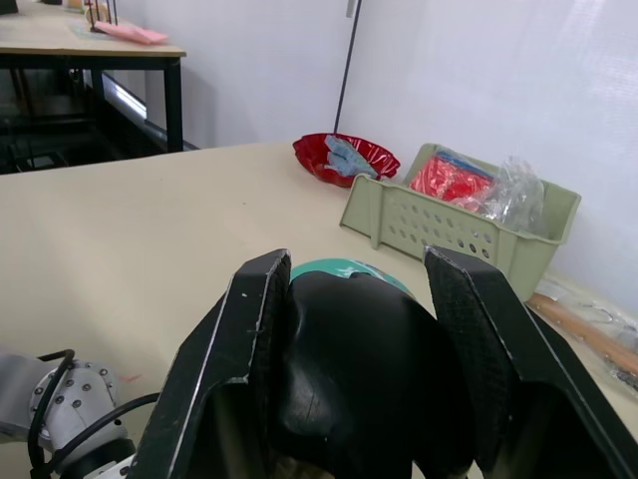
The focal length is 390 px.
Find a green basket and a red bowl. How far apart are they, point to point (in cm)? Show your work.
Green basket: at (406, 220), depth ≈ 57.3 cm
Red bowl: at (311, 150), depth ≈ 85.5 cm
Gap in the image plane ≈ 22.2 cm
Depth gap = 85.5 − 57.3 = 28.2 cm
Distance = √(gap in the image plane² + depth gap²) = √(22.2² + 28.2²) = 35.9 cm
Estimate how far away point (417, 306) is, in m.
0.09
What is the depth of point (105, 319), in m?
0.43
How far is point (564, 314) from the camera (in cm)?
52.0
